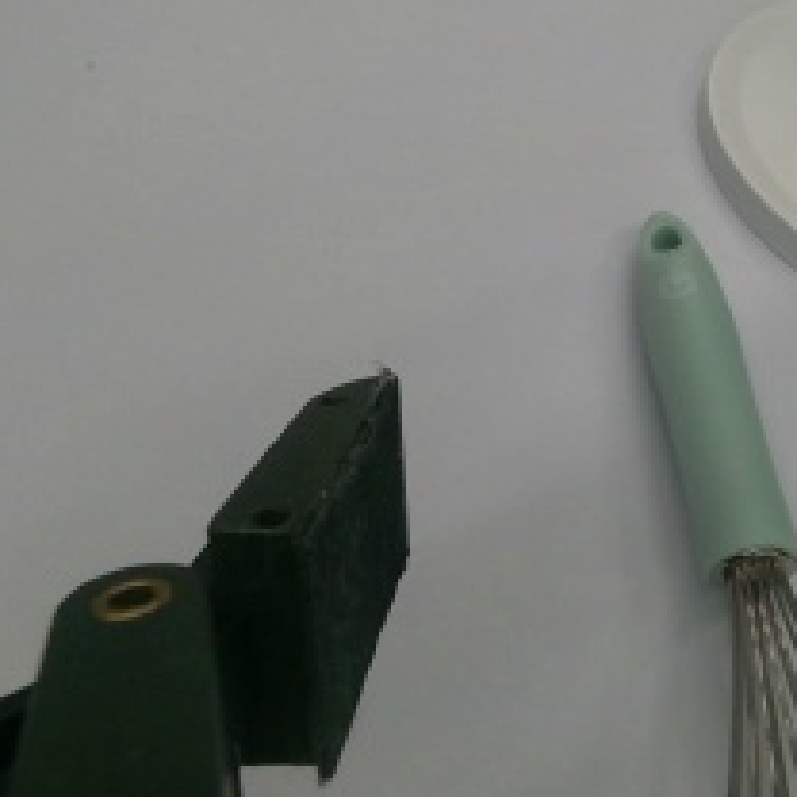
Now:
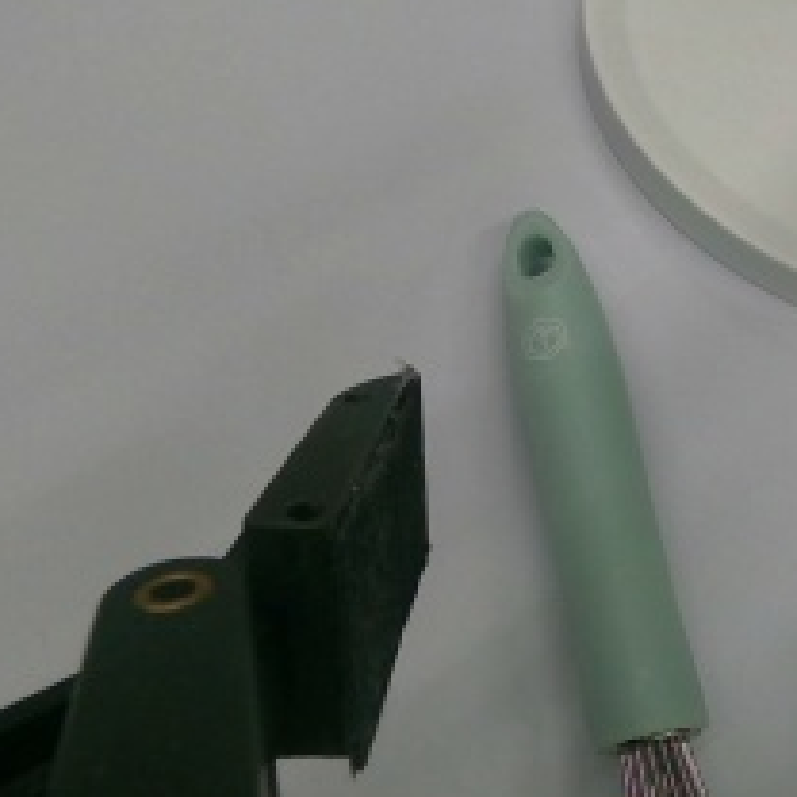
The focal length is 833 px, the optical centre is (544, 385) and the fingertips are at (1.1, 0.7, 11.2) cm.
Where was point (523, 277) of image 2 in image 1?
[655, 252]
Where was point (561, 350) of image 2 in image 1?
[691, 293]
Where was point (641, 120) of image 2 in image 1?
[753, 171]
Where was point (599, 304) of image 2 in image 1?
[719, 282]
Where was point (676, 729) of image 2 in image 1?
[776, 551]
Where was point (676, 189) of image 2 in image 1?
[779, 218]
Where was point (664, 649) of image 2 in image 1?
[768, 497]
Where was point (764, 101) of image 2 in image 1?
out of view
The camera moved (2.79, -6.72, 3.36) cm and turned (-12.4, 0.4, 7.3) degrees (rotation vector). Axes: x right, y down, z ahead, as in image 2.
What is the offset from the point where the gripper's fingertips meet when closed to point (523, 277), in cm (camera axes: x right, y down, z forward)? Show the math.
Same point in image 1: (655, 252)
Lens distortion: small
With the camera's turn undone = (655, 252) rotated by (12.4, -0.4, -7.3) degrees = (625, 44)
Shift in y = 44 - 277 = -233 px
Pixels from centre = 44 - 385 = -341 px
Depth = (focal length · move down - pixels from centre · move ahead) / shift = (833 · (-6.72) - (-341) · 3.36) / (-233) = (-5597.76 - (-1145.76)) / (-233) = -4452 / (-233) = 19.1 cm
Right of the camera = (x - centre x) · depth / focal length = (523 - 544) · 19.1 / 833 = -0.5 cm
Down from the camera = (y - centre y) · depth / focal length = (277 - 385) · 19.1 / 833 = -2.5 cm
Offset = (right, down, depth) - fingertips = (-0.5, -2.5, 19.1) - (1.1, 0.7, 11.2) = (-1.6, -3.2, 7.9) cm
If I closed now, would that point be between the fingertips? no
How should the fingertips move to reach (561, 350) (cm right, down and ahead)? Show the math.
Same point in image 1: (691, 293)
Lens distortion: small
With the camera's turn undone = (691, 293) rotated by (12.4, -0.4, -7.3) degrees = (667, 85)
Shift in y = 85 - 350 = -265 px
Pixels from centre = 85 - 385 = -300 px
Depth = (focal length · move down - pixels from centre · move ahead) / shift = (833 · (-6.72) - (-300) · 3.36) / (-265) = (-5597.76 - (-1008)) / (-265) = -4589.76 / (-265) = 17.3 cm
Right of the camera = (x - centre x) · depth / focal length = (561 - 544) · 17.3 / 833 = 0.4 cm
Down from the camera = (y - centre y) · depth / focal length = (350 - 385) · 17.3 / 833 = -0.7 cm
Offset = (right, down, depth) - fingertips = (0.4, -0.7, 17.3) - (1.1, 0.7, 11.2) = (-0.7, -1.4, 6.1) cm
If I closed now, would that point be between the fingertips? no
